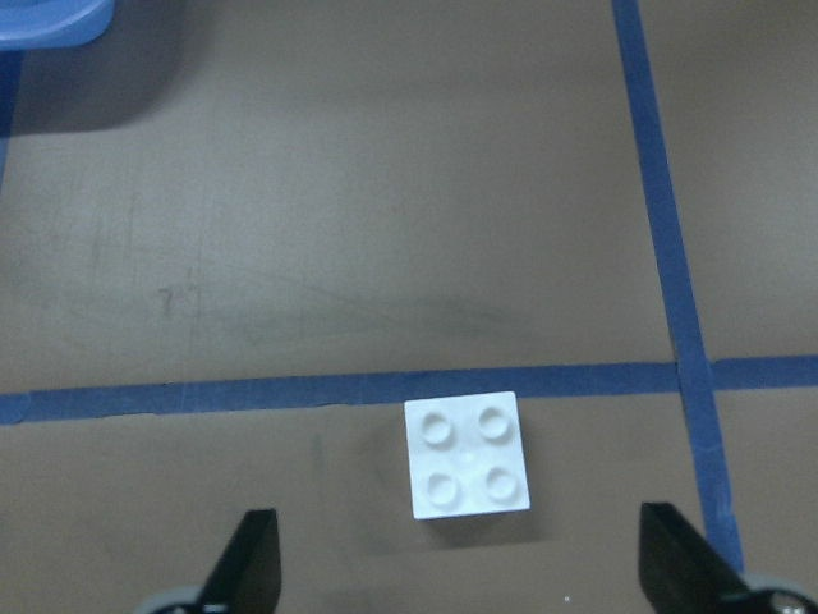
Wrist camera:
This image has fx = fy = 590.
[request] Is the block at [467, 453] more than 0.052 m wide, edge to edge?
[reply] no
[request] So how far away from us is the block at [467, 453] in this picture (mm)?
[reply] 165 mm
